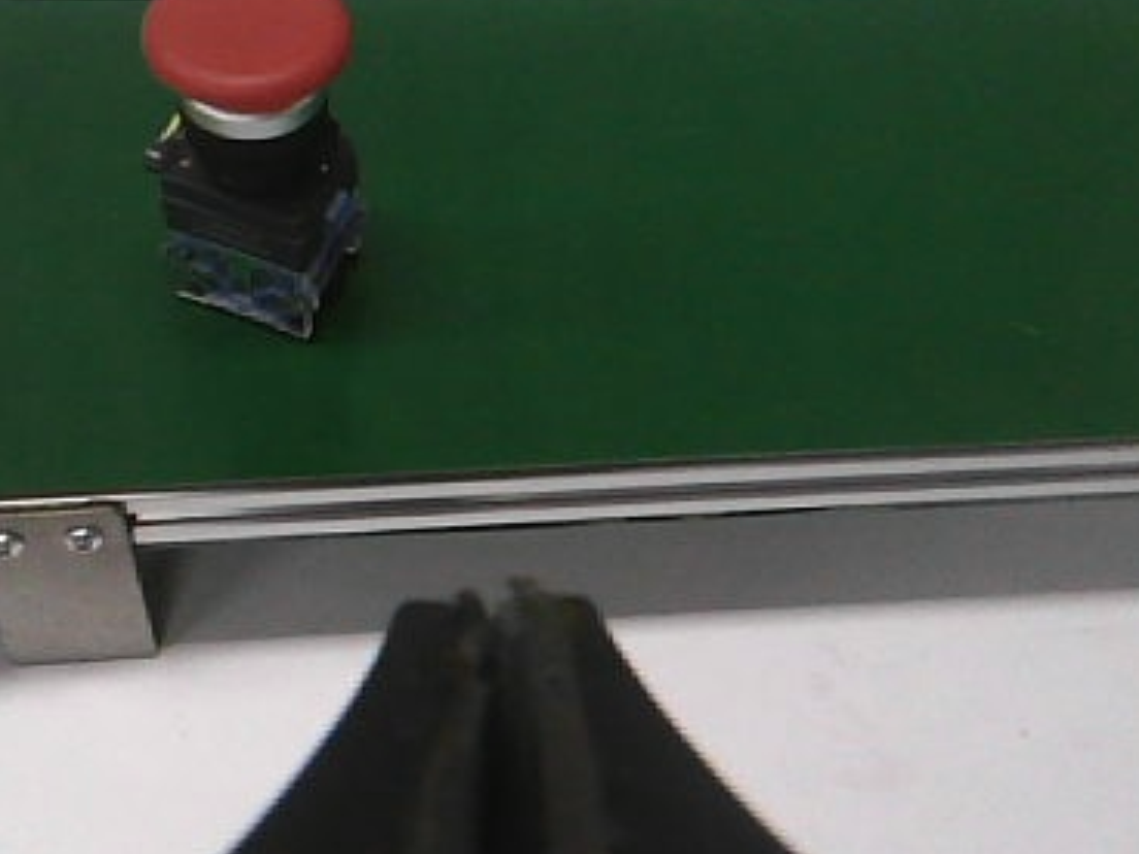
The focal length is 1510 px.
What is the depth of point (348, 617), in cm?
37.0
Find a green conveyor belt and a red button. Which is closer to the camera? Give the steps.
Green conveyor belt: at (945, 211), depth ≈ 36.4 cm
Red button: at (246, 35), depth ≈ 28.4 cm
Comparison: 28.4 < 36.4
Answer: red button
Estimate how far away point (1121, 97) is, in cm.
39.2
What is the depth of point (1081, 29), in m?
0.407
